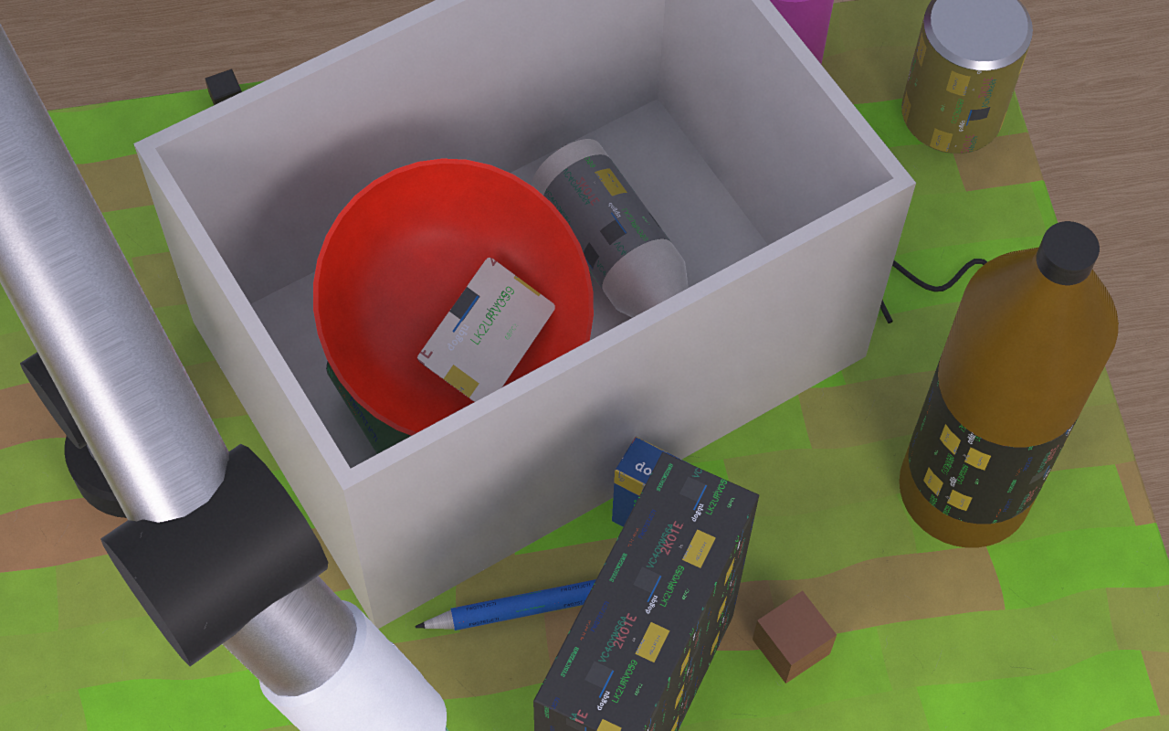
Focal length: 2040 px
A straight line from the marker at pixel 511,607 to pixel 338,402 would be 0.19 m long.
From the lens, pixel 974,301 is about 1.13 m away.
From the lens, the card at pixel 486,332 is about 1.28 m away.
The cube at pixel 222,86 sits 1.46 m from the camera.
